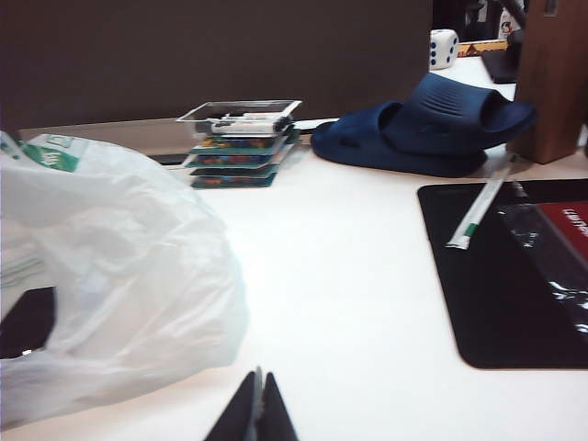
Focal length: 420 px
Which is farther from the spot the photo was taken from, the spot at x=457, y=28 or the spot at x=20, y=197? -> the spot at x=457, y=28
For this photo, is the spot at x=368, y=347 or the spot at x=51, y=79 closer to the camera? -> the spot at x=368, y=347
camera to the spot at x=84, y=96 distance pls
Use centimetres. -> 80.5 centimetres
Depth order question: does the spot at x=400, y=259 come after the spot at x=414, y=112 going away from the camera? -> no
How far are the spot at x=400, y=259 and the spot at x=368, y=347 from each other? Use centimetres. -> 12.0 centimetres
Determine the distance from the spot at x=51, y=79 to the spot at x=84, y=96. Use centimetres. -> 6.6 centimetres
